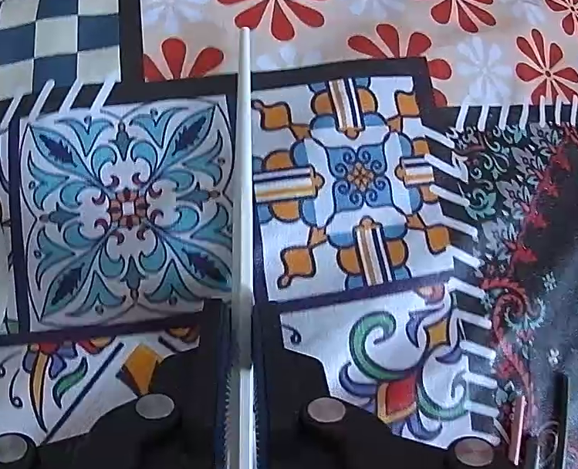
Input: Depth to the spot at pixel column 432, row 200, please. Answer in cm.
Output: 14.6 cm
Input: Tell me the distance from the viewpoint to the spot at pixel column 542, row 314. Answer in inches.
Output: 5.8 in
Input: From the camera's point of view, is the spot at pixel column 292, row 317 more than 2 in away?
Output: Yes
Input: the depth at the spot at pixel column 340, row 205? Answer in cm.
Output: 14.0 cm
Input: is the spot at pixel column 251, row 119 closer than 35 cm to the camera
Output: Yes
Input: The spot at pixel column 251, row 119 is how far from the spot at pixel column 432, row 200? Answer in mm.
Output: 62 mm
